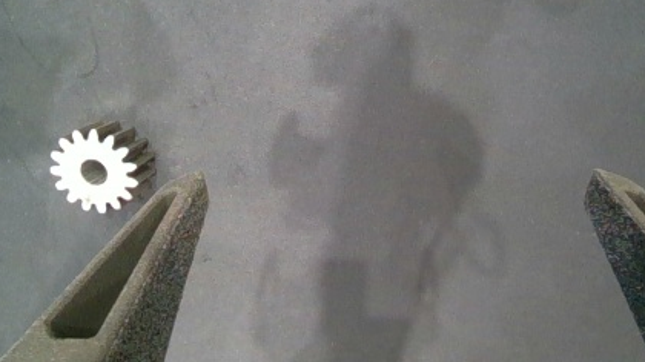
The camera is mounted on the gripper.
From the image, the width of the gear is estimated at 5.4 cm.
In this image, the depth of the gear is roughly 30.0 cm.
